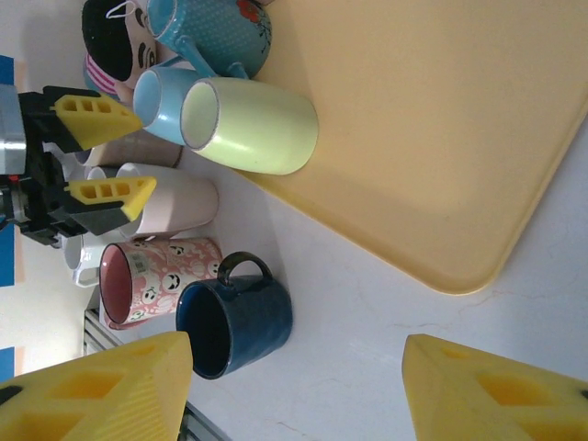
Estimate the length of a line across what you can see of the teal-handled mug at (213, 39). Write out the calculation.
Real size ~ 11.3 cm
Edges: (156, 39), (270, 39)
Apparent size = 270 - 156 = 114 px
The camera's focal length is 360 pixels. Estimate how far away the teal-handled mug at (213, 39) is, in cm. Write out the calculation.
Distance from the camera = focal length * real size / apparent size = 360 * 11.3 / 114 = 35.7 cm
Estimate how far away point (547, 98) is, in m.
0.218
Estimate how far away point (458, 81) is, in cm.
25.3
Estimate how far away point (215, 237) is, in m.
0.454
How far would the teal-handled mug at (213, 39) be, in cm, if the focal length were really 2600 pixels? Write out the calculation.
Distance from the camera = focal length * real size / apparent size = 2600 * 11.3 / 114 = 257.7 cm
